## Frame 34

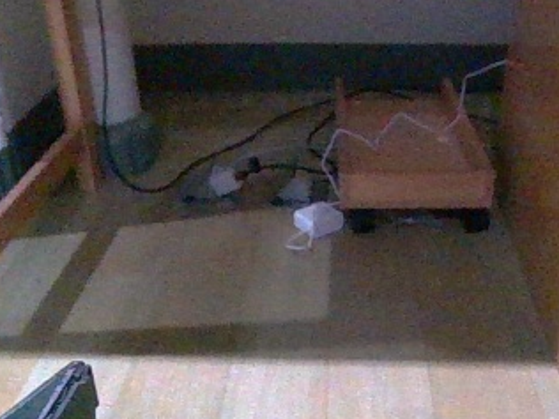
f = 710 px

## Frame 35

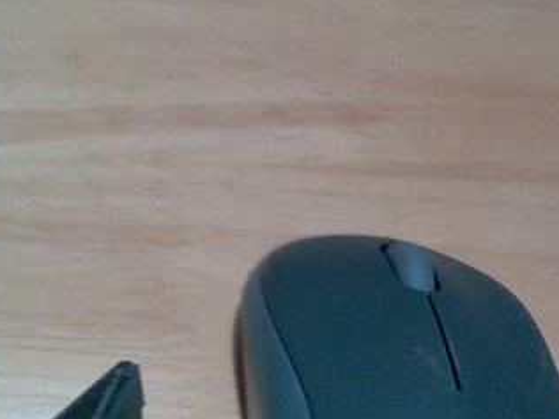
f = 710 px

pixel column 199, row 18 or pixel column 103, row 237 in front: Pixel column 103, row 237
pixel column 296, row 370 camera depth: 0.120m
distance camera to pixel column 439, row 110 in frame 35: 0.234m
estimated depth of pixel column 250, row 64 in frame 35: 0.226m
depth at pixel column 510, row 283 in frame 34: 1.034m
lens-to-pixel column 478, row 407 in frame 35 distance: 0.114m
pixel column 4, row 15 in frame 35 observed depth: 0.212m
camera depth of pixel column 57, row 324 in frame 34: 0.983m
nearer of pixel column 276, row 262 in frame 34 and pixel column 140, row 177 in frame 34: Pixel column 276, row 262 in frame 34
